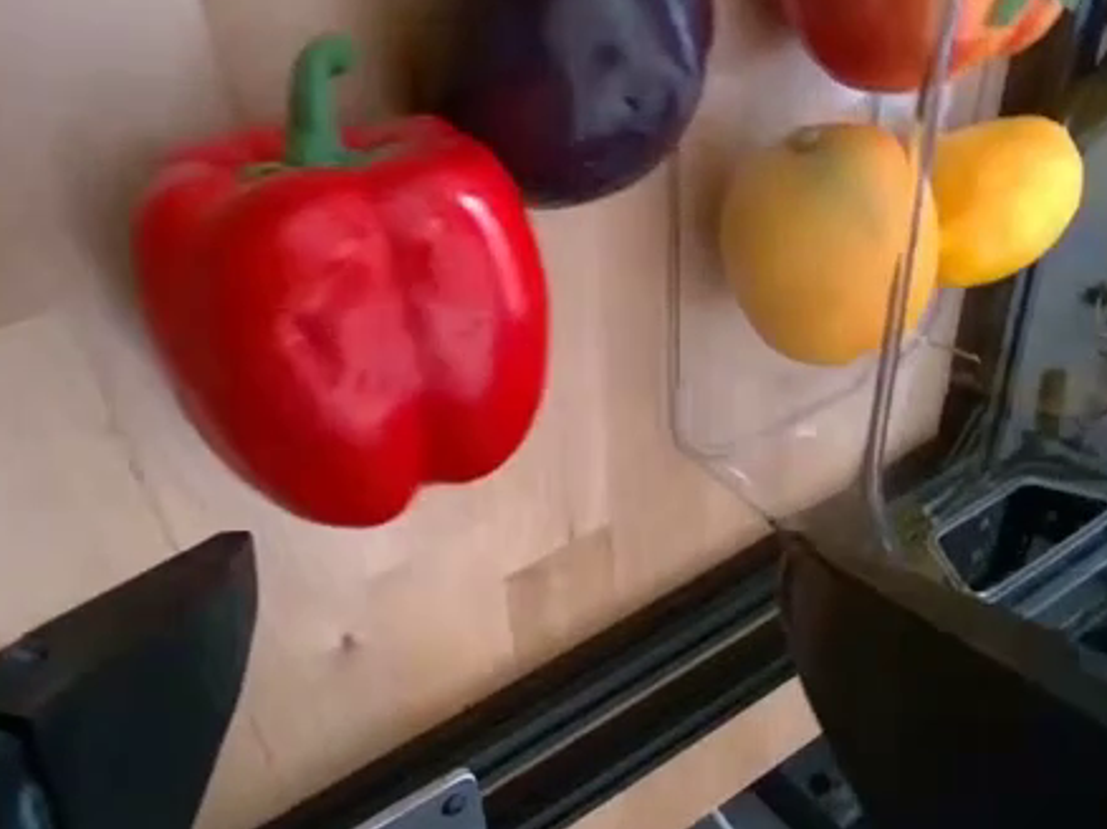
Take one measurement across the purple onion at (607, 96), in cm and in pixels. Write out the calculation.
True size ~ 5.4 cm
Edges: (446, 96), (698, 96)
Apparent size = 698 - 446 = 252 px
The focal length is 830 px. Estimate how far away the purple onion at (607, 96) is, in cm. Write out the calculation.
Distance = focal length * true size / apparent size = 830 * 5.4 / 252 = 17.8 cm
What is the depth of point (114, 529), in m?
0.205
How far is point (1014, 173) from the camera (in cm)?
26.0
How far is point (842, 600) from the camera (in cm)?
9.7
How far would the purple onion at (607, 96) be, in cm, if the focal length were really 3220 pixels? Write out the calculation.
Distance = focal length * true size / apparent size = 3220 * 5.4 / 252 = 69.0 cm
